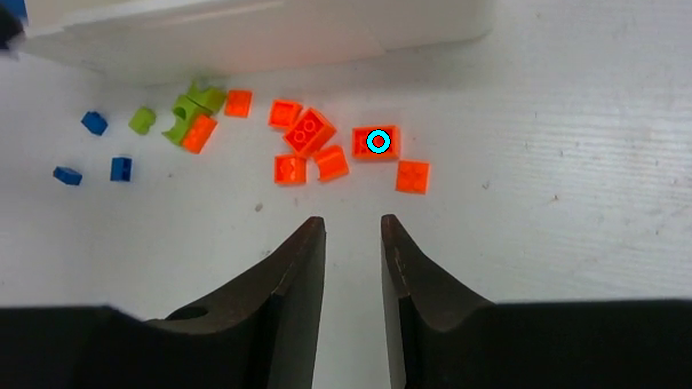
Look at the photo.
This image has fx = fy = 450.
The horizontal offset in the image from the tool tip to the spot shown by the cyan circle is 1.1 cm right.
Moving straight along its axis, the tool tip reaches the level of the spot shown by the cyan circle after 8.1 cm.
